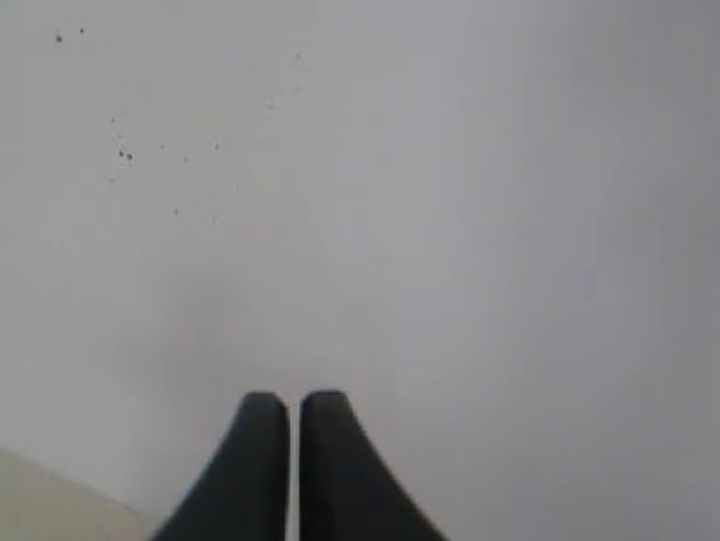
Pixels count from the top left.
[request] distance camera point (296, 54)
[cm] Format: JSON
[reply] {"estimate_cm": 72.4}
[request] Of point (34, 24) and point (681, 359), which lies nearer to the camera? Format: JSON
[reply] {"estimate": "point (681, 359)"}
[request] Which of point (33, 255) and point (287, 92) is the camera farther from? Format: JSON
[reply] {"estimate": "point (33, 255)"}
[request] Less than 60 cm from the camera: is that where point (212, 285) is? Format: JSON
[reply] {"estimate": false}
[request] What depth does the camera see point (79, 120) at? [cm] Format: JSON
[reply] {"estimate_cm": 81.0}
